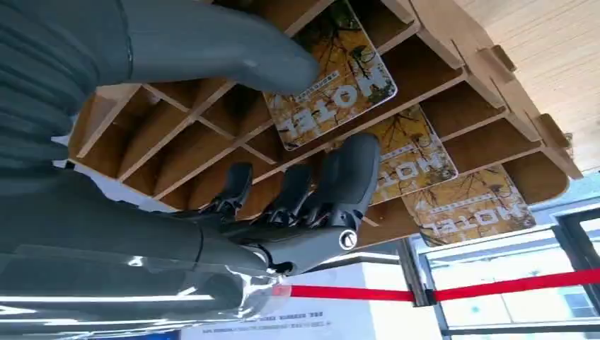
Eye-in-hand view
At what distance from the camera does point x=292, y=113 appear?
roughly 14.1 cm
